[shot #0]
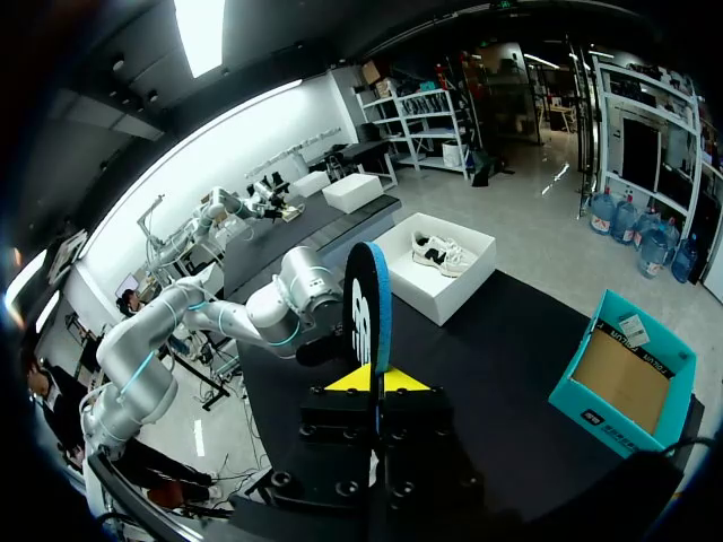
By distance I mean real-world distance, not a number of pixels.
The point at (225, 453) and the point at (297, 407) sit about 1.50 metres from each other.
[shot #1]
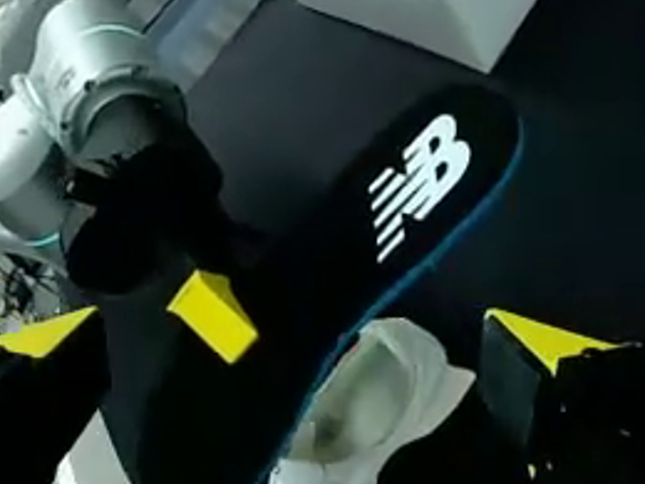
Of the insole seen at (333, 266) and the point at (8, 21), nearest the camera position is the insole seen at (333, 266).
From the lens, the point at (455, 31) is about 0.48 metres away.
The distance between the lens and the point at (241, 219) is 0.68 metres.
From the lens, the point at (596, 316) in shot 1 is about 0.40 metres away.
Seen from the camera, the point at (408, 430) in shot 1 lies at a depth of 0.41 metres.
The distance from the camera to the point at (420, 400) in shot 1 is 0.40 metres.
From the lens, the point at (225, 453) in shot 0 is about 1.19 metres away.
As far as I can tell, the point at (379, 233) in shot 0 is 1.49 metres from the camera.
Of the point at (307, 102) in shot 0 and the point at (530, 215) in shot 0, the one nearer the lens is the point at (530, 215) in shot 0.
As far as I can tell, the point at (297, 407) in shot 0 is 0.63 metres from the camera.
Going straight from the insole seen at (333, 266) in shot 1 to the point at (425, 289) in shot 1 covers 0.11 metres.
